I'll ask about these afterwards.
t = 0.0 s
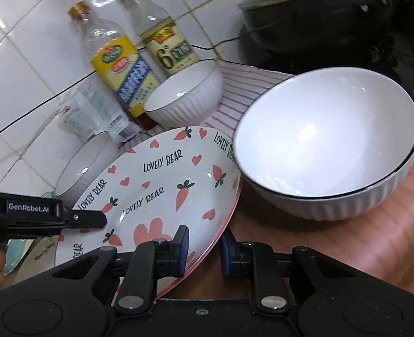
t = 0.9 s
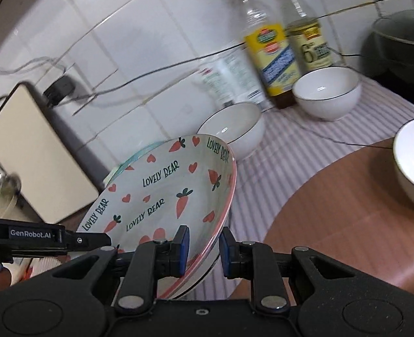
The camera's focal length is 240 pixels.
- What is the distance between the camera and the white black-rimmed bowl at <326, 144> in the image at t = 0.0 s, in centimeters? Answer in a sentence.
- The white black-rimmed bowl at <326, 144> in the image at t = 0.0 s appears at a camera distance of 16.5 cm.
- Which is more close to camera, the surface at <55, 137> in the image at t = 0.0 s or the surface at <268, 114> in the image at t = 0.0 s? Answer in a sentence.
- The nearer to the camera, of the surface at <55, 137> in the image at t = 0.0 s and the surface at <268, 114> in the image at t = 0.0 s, is the surface at <268, 114> in the image at t = 0.0 s.
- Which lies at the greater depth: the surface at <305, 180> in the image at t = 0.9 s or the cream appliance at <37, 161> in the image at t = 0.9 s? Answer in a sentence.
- For the surface at <305, 180> in the image at t = 0.9 s versus the cream appliance at <37, 161> in the image at t = 0.9 s, the deeper object is the cream appliance at <37, 161> in the image at t = 0.9 s.
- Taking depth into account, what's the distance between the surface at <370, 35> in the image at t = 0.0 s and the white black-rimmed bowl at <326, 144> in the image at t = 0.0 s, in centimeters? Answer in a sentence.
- The 3D distance between the surface at <370, 35> in the image at t = 0.0 s and the white black-rimmed bowl at <326, 144> in the image at t = 0.0 s comes to 21.2 cm.
